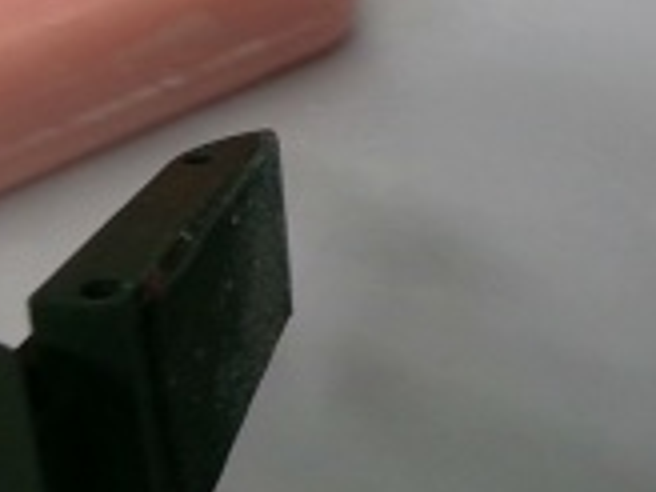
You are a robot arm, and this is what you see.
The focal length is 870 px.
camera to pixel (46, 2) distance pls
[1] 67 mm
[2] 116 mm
[2] 116 mm
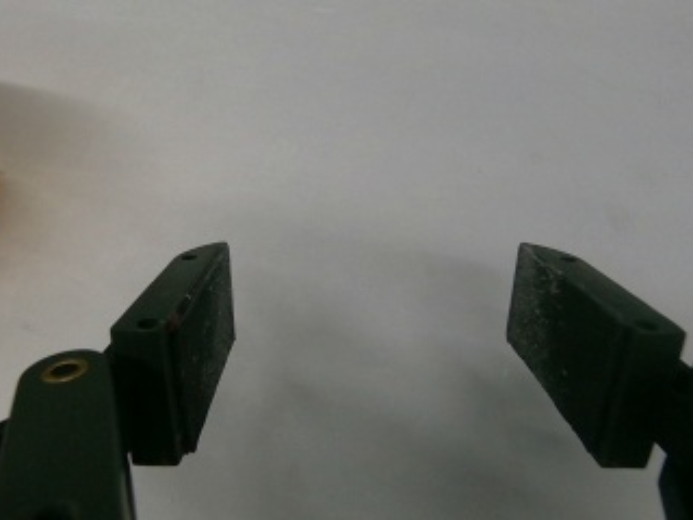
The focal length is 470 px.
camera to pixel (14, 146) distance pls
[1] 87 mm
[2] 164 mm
[2] 164 mm
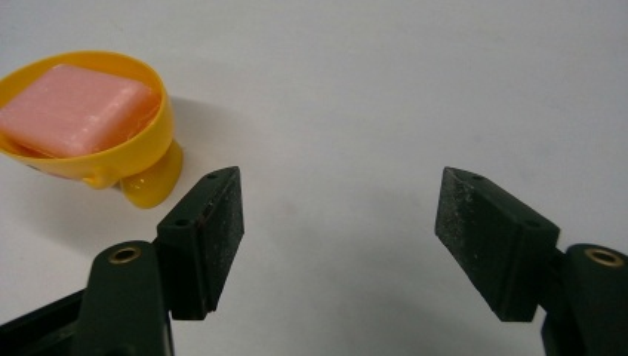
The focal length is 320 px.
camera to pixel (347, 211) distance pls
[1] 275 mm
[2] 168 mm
[2] 168 mm
